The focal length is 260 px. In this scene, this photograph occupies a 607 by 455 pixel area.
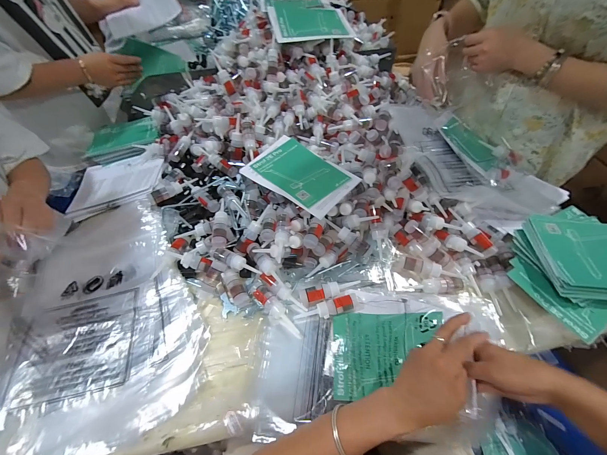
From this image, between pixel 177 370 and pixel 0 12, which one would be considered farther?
pixel 0 12

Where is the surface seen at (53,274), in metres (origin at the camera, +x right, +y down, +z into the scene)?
(-0.477, 0.090, 0.490)

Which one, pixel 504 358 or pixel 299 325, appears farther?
pixel 299 325

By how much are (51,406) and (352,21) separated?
1.19 metres

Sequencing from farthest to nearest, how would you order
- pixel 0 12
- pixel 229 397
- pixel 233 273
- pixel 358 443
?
pixel 0 12, pixel 233 273, pixel 229 397, pixel 358 443

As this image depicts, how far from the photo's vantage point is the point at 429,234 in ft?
1.61

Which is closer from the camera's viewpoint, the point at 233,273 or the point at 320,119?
the point at 233,273

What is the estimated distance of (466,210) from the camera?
1.622 feet

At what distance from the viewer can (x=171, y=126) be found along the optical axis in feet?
2.19

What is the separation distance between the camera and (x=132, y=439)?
1.173ft

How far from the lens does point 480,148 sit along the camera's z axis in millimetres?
632

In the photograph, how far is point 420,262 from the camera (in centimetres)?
46.1

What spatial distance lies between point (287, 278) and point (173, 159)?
428mm

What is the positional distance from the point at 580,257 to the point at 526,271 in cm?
7.4

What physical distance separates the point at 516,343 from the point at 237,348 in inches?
17.95

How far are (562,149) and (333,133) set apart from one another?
51.1 centimetres

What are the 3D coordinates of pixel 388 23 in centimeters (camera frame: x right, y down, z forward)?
(47.5, -113.6, 143.4)

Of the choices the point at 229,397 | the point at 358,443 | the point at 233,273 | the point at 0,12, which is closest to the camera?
the point at 358,443

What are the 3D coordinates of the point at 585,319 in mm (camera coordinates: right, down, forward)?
(418, 137, 380)

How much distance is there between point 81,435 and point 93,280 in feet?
0.80

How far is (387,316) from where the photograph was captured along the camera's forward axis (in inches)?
16.33

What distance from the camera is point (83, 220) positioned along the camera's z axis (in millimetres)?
566

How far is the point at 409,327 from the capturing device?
1.332ft
